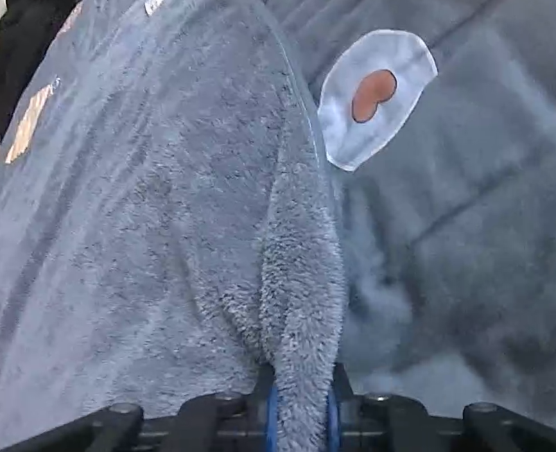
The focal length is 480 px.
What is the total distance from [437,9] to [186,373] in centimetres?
18.1

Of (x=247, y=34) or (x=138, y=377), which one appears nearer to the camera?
(x=138, y=377)

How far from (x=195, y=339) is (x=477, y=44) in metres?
0.154

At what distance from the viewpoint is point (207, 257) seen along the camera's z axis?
18.2cm

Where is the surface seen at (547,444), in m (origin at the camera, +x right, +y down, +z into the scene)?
(0.048, 0.038, 0.069)

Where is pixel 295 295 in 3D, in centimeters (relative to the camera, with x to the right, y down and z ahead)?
(0.5, 2.0, 13.7)

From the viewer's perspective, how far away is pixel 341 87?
21.4 centimetres

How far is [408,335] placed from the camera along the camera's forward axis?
0.146 m

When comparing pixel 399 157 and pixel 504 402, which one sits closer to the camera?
pixel 504 402

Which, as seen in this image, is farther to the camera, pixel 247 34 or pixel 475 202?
pixel 247 34

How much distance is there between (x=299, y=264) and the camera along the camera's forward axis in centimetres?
14.2

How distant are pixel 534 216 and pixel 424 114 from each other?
0.203ft

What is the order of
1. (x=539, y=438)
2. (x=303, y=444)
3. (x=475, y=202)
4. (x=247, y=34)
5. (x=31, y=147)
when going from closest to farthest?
(x=539, y=438) < (x=303, y=444) < (x=475, y=202) < (x=247, y=34) < (x=31, y=147)

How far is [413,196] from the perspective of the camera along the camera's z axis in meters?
0.159

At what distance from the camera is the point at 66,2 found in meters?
1.265

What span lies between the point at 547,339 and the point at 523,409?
0.022m

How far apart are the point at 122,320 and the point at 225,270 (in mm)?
96

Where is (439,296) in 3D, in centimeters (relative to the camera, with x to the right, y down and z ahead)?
(5.0, 2.2, 14.2)

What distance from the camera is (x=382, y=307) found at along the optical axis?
15.5cm

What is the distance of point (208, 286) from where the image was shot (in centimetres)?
17.6

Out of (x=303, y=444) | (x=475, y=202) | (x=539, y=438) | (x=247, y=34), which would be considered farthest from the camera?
(x=247, y=34)

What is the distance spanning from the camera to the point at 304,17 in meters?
0.261

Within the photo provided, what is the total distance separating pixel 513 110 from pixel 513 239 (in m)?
0.044
